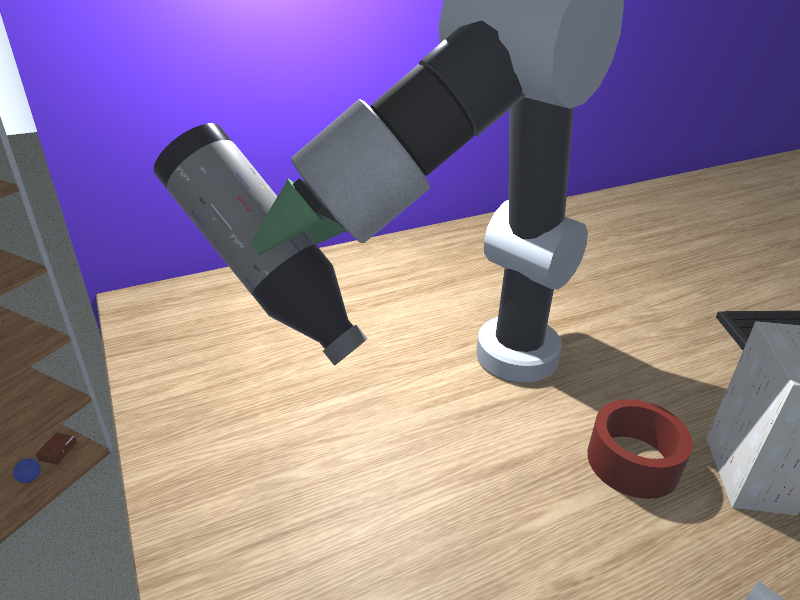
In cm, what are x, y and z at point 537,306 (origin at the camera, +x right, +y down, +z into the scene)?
(16.6, 0.8, 75.0)

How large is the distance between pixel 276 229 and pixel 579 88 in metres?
0.218

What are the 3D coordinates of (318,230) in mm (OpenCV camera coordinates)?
(-61, -52, 465)

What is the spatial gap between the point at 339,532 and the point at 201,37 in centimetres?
64.7

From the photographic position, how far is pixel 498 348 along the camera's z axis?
2.599 feet

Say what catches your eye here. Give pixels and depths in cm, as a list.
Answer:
- box [762,423]: 59.1 cm

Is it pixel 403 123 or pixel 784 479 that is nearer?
pixel 403 123

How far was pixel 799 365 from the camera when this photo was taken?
56.6 cm

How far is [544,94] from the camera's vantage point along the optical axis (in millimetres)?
396

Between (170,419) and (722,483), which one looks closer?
(722,483)

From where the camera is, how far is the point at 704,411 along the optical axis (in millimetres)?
755

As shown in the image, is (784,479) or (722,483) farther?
(722,483)

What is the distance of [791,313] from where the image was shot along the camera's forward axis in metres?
0.907

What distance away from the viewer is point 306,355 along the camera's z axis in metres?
0.827

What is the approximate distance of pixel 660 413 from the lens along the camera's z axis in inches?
26.83

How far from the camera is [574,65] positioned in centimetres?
39.0

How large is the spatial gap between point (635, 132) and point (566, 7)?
3.264ft

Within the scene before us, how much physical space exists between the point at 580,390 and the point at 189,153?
0.562 metres
